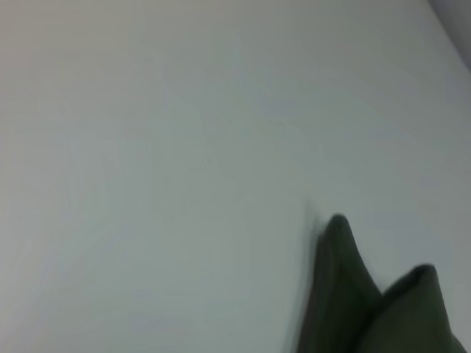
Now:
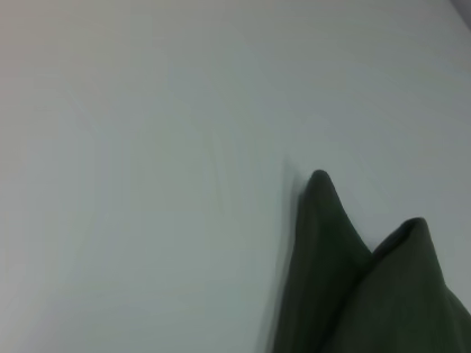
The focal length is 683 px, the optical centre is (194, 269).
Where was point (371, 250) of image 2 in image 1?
[381, 291]
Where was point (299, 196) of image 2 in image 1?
[318, 237]
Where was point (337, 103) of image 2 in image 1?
[355, 151]
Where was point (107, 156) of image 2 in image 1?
[152, 191]
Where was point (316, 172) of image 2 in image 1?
[335, 216]
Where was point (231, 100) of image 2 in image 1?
[260, 143]
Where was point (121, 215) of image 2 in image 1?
[163, 245]
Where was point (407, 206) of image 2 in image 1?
[414, 251]
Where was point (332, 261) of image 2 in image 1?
[346, 300]
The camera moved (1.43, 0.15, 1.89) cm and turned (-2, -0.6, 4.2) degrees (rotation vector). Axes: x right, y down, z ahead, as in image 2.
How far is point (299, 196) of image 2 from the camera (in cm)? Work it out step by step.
In image 1: (318, 237)
Lens distortion: small
Without the rotation = (318, 237) rotated by (2, 0.6, -4.2) degrees = (322, 204)
Disparity in x = 322 - 299 = 23 px
Pixels from centre = 322 - 194 = 128 px
Depth = (focal length × move right - pixels from centre × move ahead) / disparity = (683 × 1.43 - 128 × 1.89) / 23 = (976.69 - 241.92) / 23 = 734.77 / 23 = 31.9 cm
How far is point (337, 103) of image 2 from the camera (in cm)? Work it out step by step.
In image 1: (355, 151)
Lens distortion: small
Without the rotation = (355, 151) rotated by (2, 0.6, -4.2) degrees = (354, 114)
Disparity in x = 354 - 337 = 17 px
Pixels from centre = 354 - 194 = 160 px
Depth = (focal length × move right - pixels from centre × move ahead) / disparity = (683 × 1.43 - 160 × 1.89) / 17 = (976.69 - 302.4) / 17 = 674.29 / 17 = 39.7 cm
